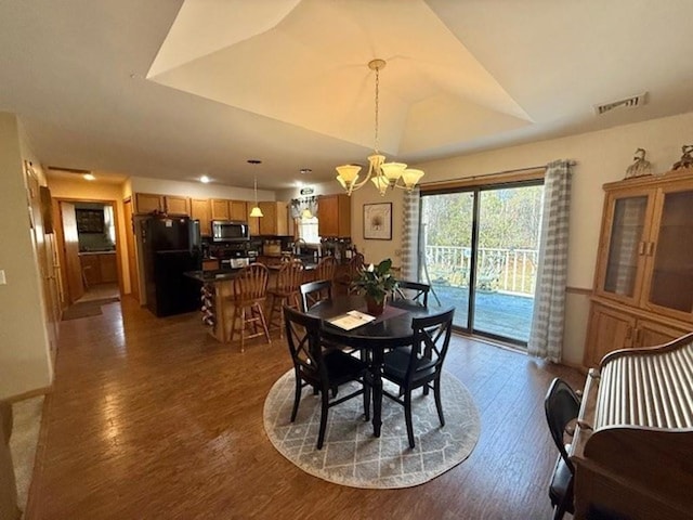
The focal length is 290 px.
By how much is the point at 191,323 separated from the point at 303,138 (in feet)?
11.0

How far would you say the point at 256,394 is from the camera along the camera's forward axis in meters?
2.63

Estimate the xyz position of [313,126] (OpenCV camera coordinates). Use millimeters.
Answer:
(-322, -1302, 2842)

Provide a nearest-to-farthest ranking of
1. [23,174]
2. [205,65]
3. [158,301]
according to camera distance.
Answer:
[205,65], [23,174], [158,301]

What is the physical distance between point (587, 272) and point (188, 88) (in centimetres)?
399

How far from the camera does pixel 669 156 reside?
8.29 feet

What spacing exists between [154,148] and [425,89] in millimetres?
3155

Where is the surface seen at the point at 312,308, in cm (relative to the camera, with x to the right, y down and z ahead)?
(-31, 44, 265)

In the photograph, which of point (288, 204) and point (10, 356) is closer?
point (10, 356)

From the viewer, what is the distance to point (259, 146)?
337 cm

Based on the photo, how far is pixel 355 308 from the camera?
2.61 meters

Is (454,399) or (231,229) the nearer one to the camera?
(454,399)

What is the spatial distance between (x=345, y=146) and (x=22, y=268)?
327cm

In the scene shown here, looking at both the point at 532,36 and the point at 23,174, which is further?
the point at 23,174

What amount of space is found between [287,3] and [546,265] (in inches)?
130

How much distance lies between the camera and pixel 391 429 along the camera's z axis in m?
2.18

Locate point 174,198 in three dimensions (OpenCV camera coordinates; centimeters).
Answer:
(-330, -118, 561)

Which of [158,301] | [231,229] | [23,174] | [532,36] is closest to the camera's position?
[532,36]

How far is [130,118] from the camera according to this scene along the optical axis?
8.29ft

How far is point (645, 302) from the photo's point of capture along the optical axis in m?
2.40

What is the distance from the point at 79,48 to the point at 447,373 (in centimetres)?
366

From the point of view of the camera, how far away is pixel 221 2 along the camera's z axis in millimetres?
1521

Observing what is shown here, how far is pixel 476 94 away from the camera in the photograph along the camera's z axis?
2.68m
